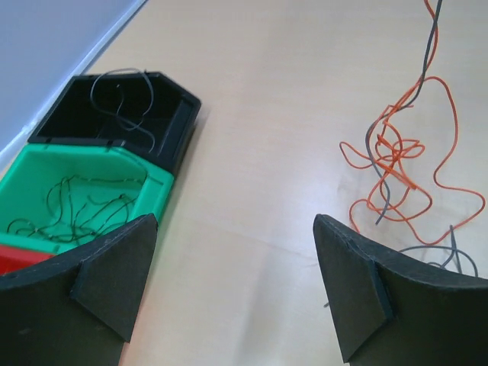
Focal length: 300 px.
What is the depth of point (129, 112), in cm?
44.1
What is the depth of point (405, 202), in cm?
30.3
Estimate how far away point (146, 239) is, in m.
0.14
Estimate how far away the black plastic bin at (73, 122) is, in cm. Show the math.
True size: about 18.5 cm
Edge pixels: (57, 99), (193, 129)
Apparent size = sqrt((193 - 57)^2 + (129 - 99)^2) = 139 px
Depth = focal length * true size / apparent size = 300 * 18.5 / 139 = 39.9 cm
